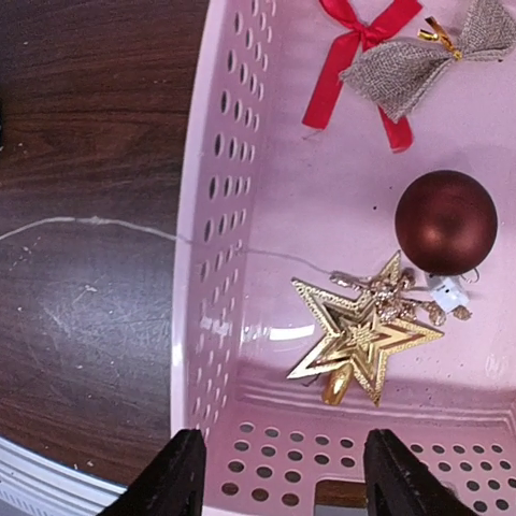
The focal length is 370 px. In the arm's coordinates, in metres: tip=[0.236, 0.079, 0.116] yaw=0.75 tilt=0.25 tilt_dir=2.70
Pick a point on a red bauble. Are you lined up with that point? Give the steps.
Red bauble: pixel (446, 215)
Spot straight below the gripper: (302, 320)
Error right in the picture: about 0.062 m
Error up in the picture: about 0.060 m
Picture right, in the arm's axes = (cos(yaw), sin(yaw)) = (cos(0.75), sin(0.75)) = (0.732, 0.682)
Picture up, in the arm's axes = (-sin(yaw), cos(yaw)) = (-0.682, 0.732)
Move = error right * picture right + error up * picture up = 0.062 * (0.732, 0.682) + 0.060 * (-0.682, 0.732) = (0.004, 0.086) m
Goal = tip + move = (0.236, 0.079) + (0.004, 0.086) = (0.240, 0.165) m
Distance to move = sqrt(0.004^2 + 0.086^2) = 0.086 m
Lined up (within 0.02 m)? 0.086 >= 0.02, so no
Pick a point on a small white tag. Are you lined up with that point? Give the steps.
Small white tag: pixel (446, 290)
Spot straight below the gripper: (302, 320)
Error right in the picture: about 0.071 m
Error up in the picture: about 0.022 m
Picture right, in the arm's axes = (cos(yaw), sin(yaw)) = (cos(0.75), sin(0.75)) = (0.732, 0.682)
Picture up, in the arm's axes = (-sin(yaw), cos(yaw)) = (-0.682, 0.732)
Move = error right * picture right + error up * picture up = 0.071 * (0.732, 0.682) + 0.022 * (-0.682, 0.732) = (0.037, 0.065) m
Goal = tip + move = (0.236, 0.079) + (0.037, 0.065) = (0.273, 0.144) m
Distance to move = sqrt(0.037^2 + 0.065^2) = 0.075 m
Lined up (within 0.02 m)? 0.075 >= 0.02, so no
